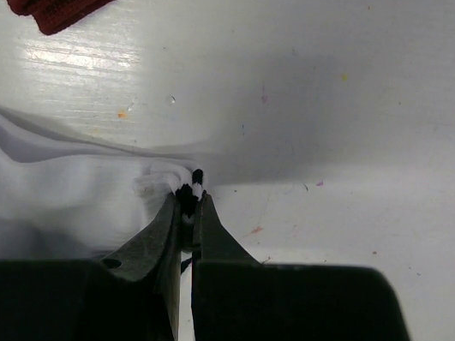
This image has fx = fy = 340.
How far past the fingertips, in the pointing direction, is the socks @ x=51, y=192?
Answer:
approx. 0.6 centimetres
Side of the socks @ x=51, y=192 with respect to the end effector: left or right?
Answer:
left
